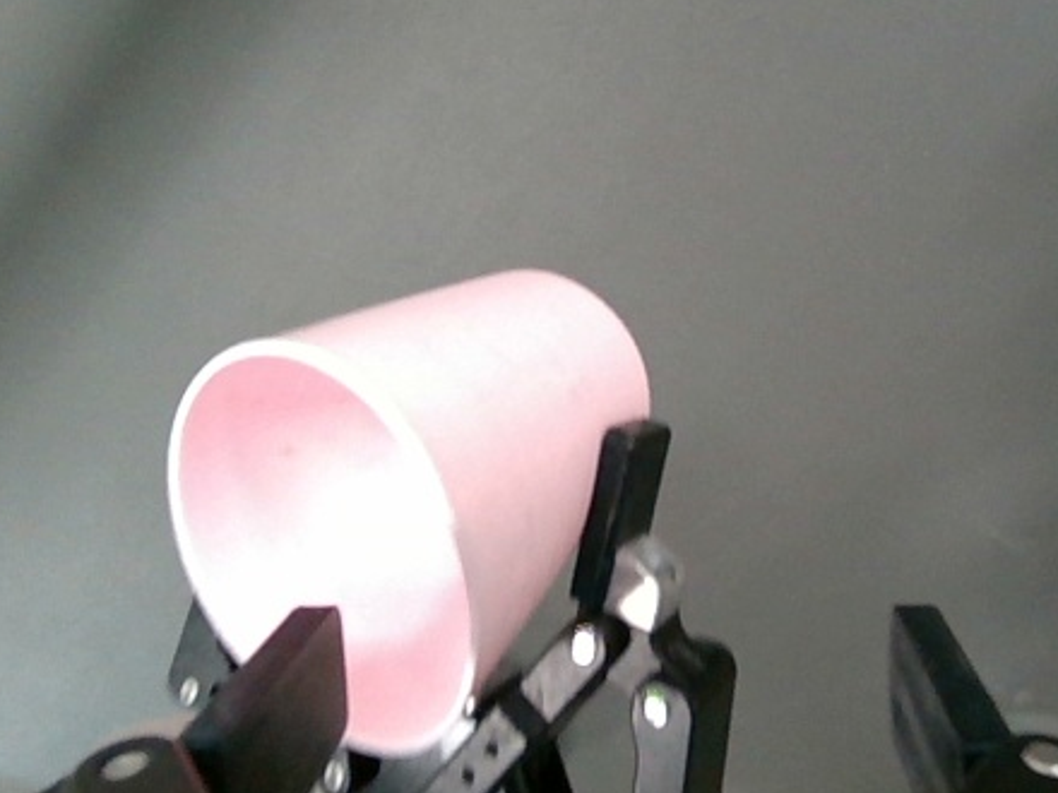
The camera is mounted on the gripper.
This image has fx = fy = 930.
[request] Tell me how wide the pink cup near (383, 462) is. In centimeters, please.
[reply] 7.6 centimeters
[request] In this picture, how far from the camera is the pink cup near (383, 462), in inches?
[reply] 8.3 inches
